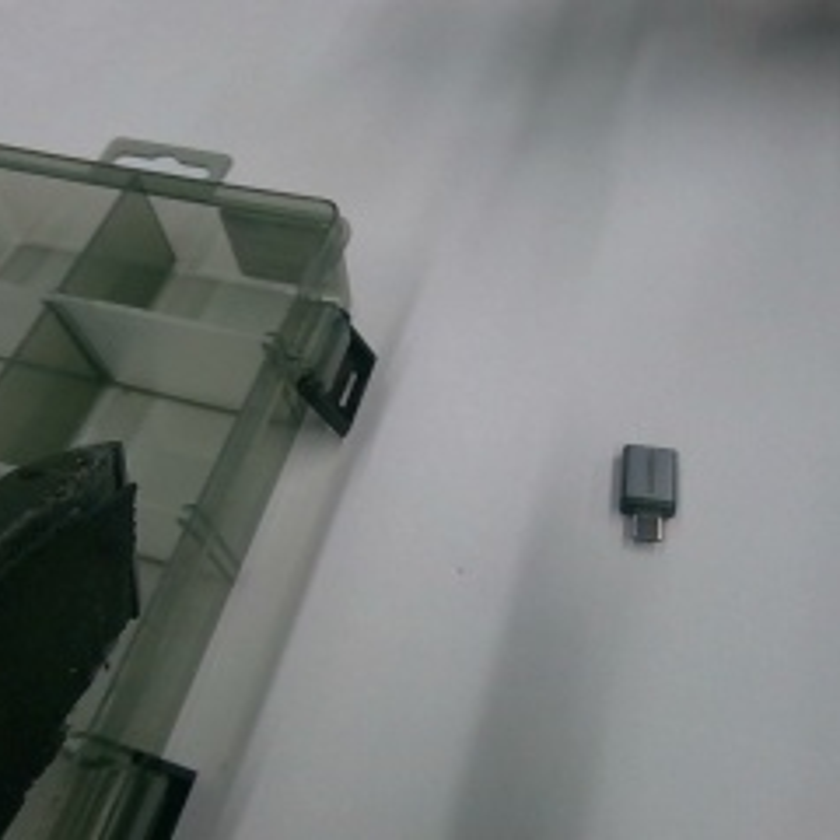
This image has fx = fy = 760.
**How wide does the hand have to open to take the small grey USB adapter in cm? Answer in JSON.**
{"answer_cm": 1.5}

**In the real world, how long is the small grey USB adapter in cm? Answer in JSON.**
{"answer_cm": 2.4}

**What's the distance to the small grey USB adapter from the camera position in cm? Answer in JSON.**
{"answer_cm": 20.5}

